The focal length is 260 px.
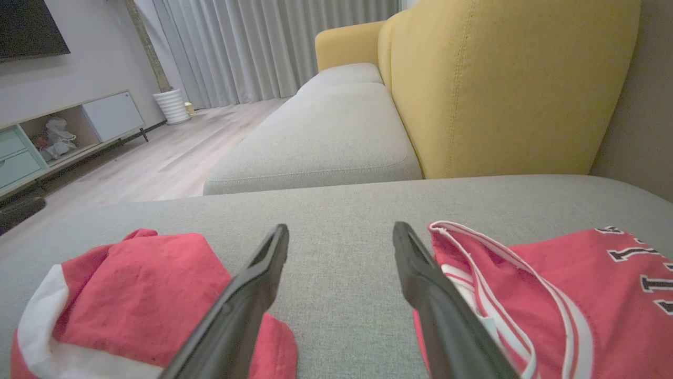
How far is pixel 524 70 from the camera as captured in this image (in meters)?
0.40

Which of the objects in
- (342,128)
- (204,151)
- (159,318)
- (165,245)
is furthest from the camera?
(204,151)

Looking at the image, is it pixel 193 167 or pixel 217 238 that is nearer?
pixel 217 238

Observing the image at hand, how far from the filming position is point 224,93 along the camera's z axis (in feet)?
12.09

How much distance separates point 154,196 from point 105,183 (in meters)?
0.63

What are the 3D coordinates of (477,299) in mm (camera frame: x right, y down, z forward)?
(103, 65, 189)

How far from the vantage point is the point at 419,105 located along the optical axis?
2.151 ft

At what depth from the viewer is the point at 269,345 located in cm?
18.9

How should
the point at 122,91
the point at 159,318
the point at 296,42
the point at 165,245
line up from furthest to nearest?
the point at 296,42 > the point at 122,91 > the point at 165,245 > the point at 159,318

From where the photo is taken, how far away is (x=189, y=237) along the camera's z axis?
9.88 inches

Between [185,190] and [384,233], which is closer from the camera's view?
[384,233]

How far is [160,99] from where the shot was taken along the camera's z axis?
9.820 ft

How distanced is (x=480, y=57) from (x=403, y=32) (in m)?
0.62

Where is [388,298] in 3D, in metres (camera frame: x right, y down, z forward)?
(0.046, 0.079, 0.233)

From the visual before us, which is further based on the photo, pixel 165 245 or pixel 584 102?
pixel 584 102

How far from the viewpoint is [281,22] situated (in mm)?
3156

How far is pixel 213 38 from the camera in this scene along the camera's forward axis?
330.8 cm

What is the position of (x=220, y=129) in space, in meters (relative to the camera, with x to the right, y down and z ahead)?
(-1.154, -0.797, 2.540)

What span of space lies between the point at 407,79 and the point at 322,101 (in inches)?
14.64

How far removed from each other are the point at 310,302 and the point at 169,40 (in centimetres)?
448.6

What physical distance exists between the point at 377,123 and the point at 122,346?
750mm

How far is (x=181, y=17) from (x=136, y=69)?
1009mm

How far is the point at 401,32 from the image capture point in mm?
951
